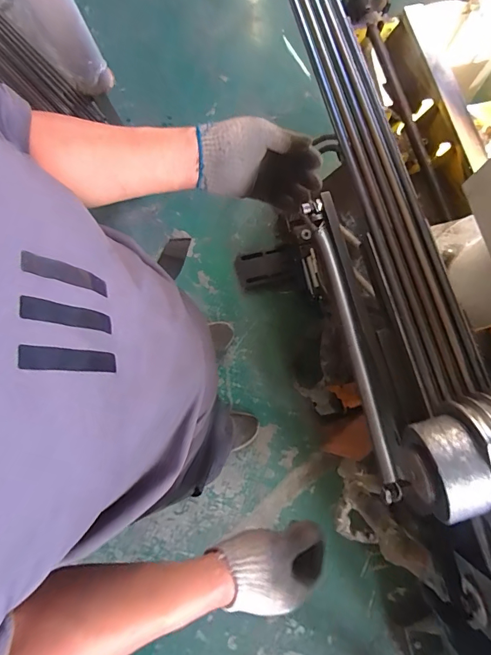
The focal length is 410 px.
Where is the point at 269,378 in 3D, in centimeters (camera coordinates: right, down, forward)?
(9.4, 16.5, 151.4)

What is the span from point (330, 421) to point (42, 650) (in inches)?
45.39

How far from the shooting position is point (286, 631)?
145.8 centimetres

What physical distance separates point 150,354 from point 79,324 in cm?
8.8

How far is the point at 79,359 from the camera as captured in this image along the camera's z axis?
0.891ft

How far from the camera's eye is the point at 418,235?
390 millimetres

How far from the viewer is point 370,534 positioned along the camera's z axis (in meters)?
1.186

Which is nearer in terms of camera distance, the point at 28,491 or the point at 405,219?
the point at 28,491

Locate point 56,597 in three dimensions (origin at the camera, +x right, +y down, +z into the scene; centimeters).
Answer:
(-17.7, 25.1, 44.8)

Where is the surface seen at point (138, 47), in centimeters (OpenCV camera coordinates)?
(-47.8, -126.9, 172.4)

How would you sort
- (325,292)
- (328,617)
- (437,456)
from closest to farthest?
(437,456)
(325,292)
(328,617)

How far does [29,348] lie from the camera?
9.46 inches

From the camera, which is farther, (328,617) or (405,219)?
(328,617)

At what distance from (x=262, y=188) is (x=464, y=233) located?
0.517 m

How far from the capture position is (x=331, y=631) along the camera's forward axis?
1.447 meters

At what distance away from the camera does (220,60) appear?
65.79 inches

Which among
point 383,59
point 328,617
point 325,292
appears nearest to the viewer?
point 383,59

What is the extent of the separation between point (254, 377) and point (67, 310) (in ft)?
4.146

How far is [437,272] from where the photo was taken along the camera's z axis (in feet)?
1.264

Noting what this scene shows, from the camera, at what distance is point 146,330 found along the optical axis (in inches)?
14.14

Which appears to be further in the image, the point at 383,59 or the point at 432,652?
the point at 432,652

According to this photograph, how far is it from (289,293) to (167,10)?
1408mm

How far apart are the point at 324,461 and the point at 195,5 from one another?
1967 millimetres
